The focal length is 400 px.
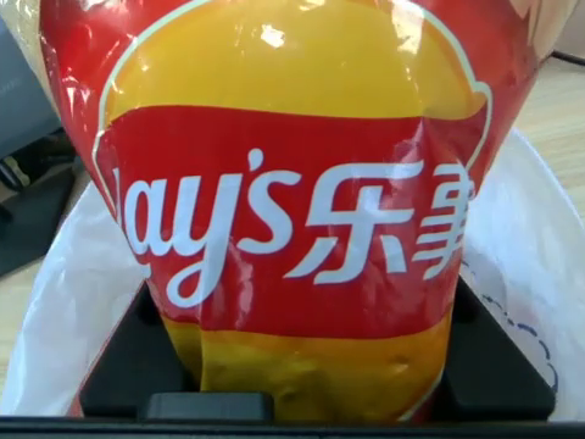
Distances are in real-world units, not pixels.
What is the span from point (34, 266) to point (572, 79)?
0.533 meters

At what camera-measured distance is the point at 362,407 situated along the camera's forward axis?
0.231ft

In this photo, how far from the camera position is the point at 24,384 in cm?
13.1

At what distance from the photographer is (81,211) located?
0.604ft

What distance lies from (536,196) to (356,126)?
17.5cm

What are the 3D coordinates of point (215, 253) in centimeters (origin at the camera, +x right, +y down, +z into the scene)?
(-1.2, 0.5, 6.0)

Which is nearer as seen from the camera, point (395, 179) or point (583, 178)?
point (395, 179)

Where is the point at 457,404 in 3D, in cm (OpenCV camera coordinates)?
(2.7, 3.1, 6.8)

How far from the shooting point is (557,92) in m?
0.313

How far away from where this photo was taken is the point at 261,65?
54 mm

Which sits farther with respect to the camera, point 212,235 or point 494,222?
point 494,222

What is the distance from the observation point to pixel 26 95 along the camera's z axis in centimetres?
39.2

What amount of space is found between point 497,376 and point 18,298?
46.6 cm

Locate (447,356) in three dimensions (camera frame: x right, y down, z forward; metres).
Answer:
(0.029, 0.026, 0.077)

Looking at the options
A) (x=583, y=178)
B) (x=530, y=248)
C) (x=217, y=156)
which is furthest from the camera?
(x=583, y=178)

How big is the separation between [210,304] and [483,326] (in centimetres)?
5.7

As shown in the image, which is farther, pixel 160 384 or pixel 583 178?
pixel 583 178

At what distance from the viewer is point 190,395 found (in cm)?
6.2

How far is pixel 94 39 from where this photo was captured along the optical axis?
0.059 meters

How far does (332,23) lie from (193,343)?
5.4 cm

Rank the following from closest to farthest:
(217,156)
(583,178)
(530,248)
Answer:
1. (217,156)
2. (530,248)
3. (583,178)

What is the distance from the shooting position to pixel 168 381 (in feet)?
0.226
